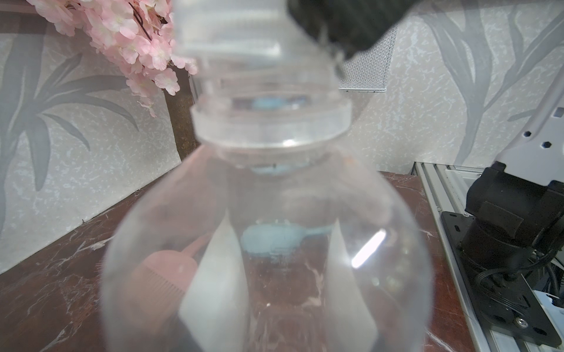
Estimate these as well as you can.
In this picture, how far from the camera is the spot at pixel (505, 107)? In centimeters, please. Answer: It's about 45.2 cm away.
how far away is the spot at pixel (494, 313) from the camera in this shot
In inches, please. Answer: Estimated at 9.6 in.
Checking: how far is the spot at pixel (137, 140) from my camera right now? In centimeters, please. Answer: The depth is 57.7 cm.
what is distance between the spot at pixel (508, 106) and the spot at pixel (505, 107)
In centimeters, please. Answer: Estimated: 0.5 cm.
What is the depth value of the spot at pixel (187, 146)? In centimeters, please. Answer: About 43.9 cm from the camera.
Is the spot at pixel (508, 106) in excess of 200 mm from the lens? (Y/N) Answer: Y
